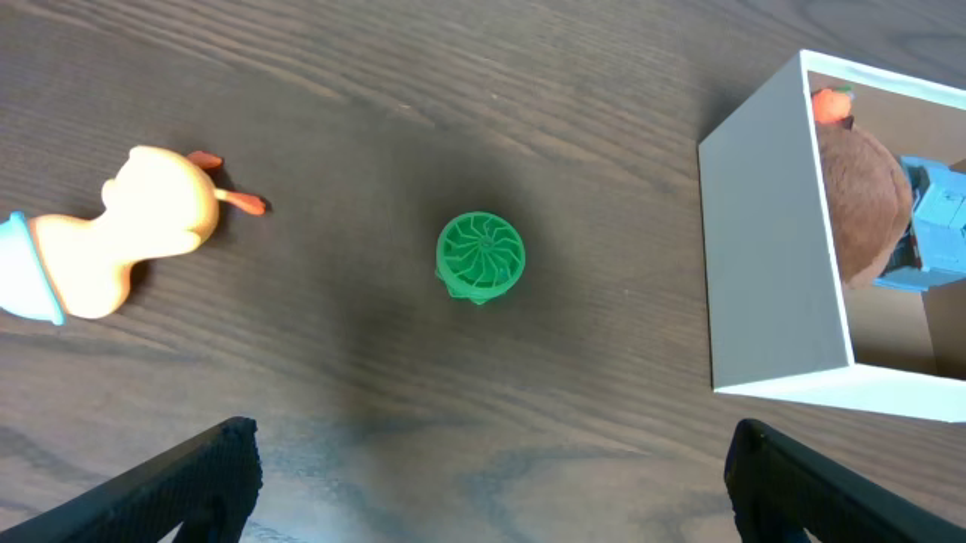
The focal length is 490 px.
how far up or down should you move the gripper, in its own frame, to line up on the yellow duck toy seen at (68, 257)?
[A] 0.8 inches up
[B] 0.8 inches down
[B] 0.8 inches down

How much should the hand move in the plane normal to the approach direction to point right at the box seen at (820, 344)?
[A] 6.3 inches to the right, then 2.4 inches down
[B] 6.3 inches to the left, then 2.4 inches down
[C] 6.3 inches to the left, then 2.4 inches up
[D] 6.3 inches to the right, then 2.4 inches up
[A] 6.3 inches to the right, then 2.4 inches down

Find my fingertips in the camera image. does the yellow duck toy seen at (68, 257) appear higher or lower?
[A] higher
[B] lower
[A] higher

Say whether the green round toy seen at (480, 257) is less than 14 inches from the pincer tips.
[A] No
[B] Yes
[B] Yes

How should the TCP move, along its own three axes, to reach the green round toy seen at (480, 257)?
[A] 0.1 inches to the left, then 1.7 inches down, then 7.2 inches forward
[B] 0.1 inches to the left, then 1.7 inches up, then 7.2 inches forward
[A] 0.1 inches to the left, then 1.7 inches down, then 7.2 inches forward

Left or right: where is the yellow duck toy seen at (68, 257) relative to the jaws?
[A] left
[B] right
[A] left

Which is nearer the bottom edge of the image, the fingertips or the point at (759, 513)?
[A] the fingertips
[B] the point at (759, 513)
[B] the point at (759, 513)

